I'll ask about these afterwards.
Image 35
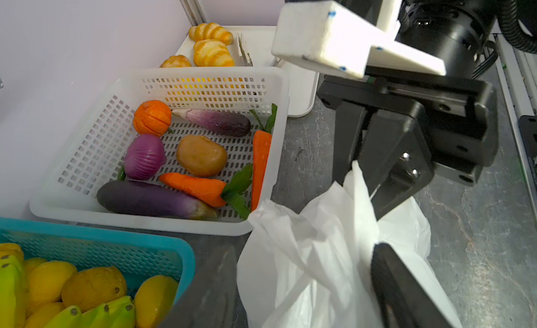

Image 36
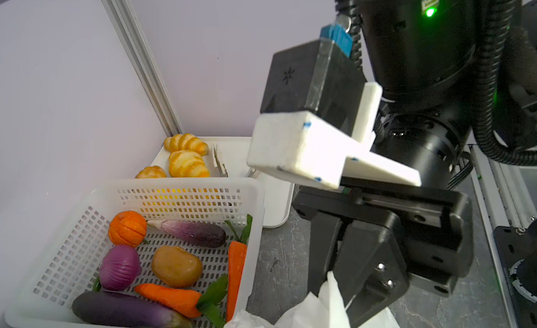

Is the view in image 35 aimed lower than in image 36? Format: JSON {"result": "yes"}
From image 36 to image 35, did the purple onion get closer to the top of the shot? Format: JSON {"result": "yes"}
